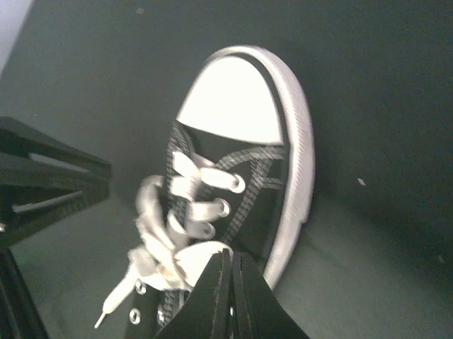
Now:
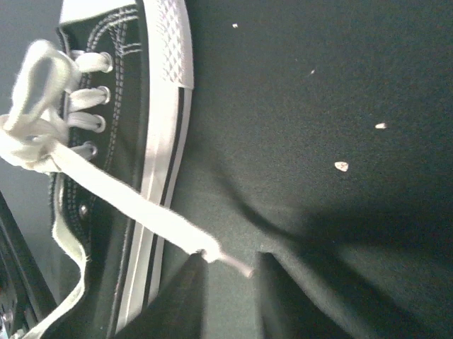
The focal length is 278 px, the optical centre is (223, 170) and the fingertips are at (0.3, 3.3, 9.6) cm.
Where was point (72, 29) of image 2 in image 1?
[197, 134]
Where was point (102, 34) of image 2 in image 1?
[243, 161]
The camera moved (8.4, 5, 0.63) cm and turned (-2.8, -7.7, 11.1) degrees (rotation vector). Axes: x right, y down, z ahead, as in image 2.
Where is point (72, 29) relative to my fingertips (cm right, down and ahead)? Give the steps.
In image 1: (197, 134)
Lens distortion: small
With the camera's turn undone = (197, 134) rotated by (2.8, 7.7, -11.1) degrees = (226, 122)
Disparity in x = 226 − 72 = 154 px
Pixels from centre = 226 − 223 = 3 px
Depth = (focal length × move right − pixels from centre × move ahead) ÷ disparity = (278 × 8.4 − 3 × 0.63) ÷ 154 = (2335.2 − 1.89) ÷ 154 = 2333.31 ÷ 154 = 15.2 cm
Right of the camera ≈ -8.4 cm
Down from the camera ≈ -7.8 cm
Offset = (right, down, depth) − fingertips = (-8.4, -7.8, 15.2) − (0.3, 3.3, 9.6) = (-8.7, -11.1, 5.6) cm
Between the fingers? no
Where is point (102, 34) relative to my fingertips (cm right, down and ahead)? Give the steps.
In image 1: (243, 161)
Lens distortion: small
With the camera's turn undone = (243, 161) rotated by (2.8, 7.7, -11.1) degrees = (278, 140)
Disparity in x = 278 − 102 = 176 px
Pixels from centre = 278 − 223 = 55 px
Depth = (focal length × move right − pixels from centre × move ahead) ÷ disparity = (278 × 8.4 − 55 × 0.63) ÷ 176 = (2335.2 − 34.65) ÷ 176 = 2300.55 ÷ 176 = 13.1 cm
Right of the camera = (x − centre x) × depth ÷ focal length = (102 − 223) × 13.1 ÷ 278 = -5.7 cm
Down from the camera = (y − centre y) × depth ÷ focal length = (34 − 170) × 13.1 ÷ 278 = -6.4 cm
Offset = (right, down, depth) − fingertips = (-5.7, -6.4, 13.1) − (0.3, 3.3, 9.6) = (-6.0, -9.7, 3.5) cm
Between the fingers? no
